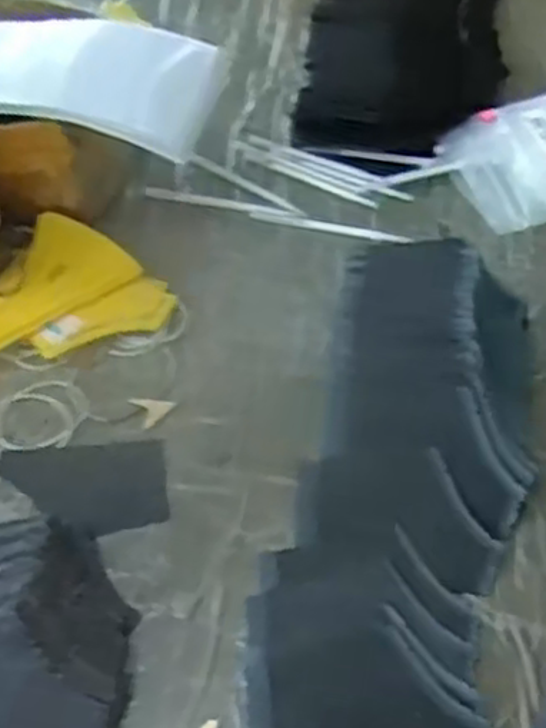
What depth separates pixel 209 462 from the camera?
512 mm

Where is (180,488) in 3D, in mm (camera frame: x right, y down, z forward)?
(-51, 69, 503)

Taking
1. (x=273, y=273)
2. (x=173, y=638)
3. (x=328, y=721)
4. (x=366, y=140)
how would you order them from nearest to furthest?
(x=328, y=721), (x=173, y=638), (x=273, y=273), (x=366, y=140)

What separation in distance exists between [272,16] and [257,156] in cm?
17.2

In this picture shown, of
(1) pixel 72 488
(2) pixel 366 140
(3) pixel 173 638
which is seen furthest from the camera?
(2) pixel 366 140

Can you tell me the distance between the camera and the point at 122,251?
2.011 ft

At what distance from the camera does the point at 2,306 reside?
0.585 meters

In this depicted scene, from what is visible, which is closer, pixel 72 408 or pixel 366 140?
pixel 72 408

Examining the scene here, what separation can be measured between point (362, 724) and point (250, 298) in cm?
27.9

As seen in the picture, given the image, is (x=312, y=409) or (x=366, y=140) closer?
(x=312, y=409)

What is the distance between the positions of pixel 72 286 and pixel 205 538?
203 mm

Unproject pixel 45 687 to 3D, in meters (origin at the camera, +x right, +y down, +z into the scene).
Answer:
(-0.105, 0.149, 0.415)

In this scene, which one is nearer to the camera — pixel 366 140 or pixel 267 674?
pixel 267 674

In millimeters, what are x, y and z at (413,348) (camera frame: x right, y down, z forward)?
(75, -8, 483)

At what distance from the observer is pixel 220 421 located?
528 millimetres

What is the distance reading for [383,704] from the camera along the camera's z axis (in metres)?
0.409

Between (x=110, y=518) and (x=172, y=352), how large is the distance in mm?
116

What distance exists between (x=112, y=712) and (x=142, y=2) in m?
0.605

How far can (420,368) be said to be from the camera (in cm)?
48.0

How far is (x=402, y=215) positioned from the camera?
0.621 m

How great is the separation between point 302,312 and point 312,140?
0.525 feet

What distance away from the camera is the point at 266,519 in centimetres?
48.4

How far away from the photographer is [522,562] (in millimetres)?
453
